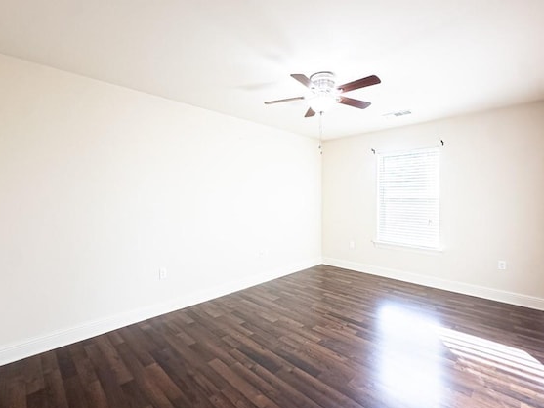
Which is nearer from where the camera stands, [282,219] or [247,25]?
[247,25]

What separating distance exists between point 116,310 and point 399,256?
4.10 m

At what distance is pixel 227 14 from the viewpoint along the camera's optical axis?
176cm

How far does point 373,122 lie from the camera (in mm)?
4228

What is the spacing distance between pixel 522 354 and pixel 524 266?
1.59 metres

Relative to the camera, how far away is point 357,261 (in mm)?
5097

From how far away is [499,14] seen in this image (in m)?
1.80

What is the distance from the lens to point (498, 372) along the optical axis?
2172 millimetres

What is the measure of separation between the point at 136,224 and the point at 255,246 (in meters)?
1.84

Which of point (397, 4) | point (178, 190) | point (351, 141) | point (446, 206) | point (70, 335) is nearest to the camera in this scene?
point (397, 4)

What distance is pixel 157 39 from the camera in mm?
2025

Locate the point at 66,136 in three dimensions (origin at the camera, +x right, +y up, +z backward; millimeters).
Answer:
(-1911, 631, -2508)

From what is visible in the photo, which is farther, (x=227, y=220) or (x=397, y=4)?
(x=227, y=220)

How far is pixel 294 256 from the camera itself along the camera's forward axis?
5.02 m

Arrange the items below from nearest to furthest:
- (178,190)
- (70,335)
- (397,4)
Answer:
(397,4) → (70,335) → (178,190)

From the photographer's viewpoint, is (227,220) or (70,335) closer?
(70,335)

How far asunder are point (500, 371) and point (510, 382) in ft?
0.42

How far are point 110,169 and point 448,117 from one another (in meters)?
4.44

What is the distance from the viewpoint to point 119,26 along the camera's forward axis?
1870 millimetres

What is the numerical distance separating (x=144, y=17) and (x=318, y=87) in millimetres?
1435

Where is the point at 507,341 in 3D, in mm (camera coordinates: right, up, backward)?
(2167, -1267, -2642)

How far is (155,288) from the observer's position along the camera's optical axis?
3.16 meters

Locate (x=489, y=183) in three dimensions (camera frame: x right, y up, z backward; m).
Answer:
(2.86, 0.28, -3.75)
